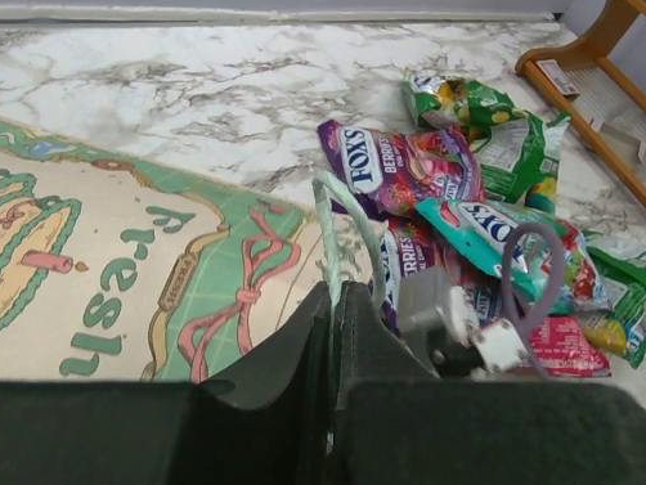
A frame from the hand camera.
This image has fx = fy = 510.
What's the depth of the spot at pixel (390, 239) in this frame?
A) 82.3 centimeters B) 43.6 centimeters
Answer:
B) 43.6 centimeters
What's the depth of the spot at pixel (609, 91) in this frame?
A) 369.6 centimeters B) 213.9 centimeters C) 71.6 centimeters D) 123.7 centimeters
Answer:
C) 71.6 centimeters
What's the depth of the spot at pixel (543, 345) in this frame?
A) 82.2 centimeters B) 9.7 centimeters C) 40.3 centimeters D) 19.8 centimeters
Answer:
C) 40.3 centimeters
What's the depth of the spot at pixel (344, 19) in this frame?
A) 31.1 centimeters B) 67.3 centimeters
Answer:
B) 67.3 centimeters
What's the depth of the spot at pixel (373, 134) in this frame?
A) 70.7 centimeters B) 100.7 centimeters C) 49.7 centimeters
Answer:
C) 49.7 centimeters
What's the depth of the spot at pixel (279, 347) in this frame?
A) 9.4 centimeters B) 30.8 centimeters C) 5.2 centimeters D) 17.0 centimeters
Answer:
A) 9.4 centimeters
